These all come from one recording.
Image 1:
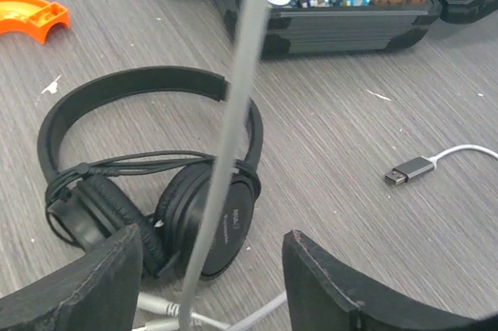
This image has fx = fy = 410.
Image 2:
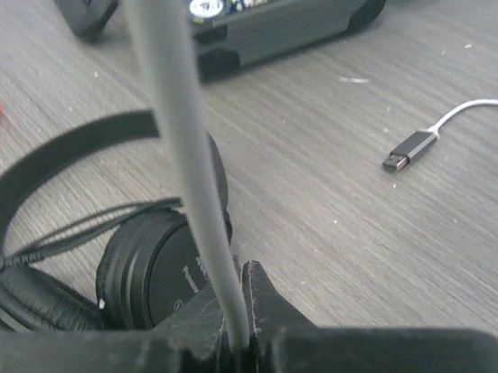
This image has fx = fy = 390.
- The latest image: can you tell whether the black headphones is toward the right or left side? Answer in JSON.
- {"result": "left"}
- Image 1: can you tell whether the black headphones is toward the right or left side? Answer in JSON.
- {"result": "left"}
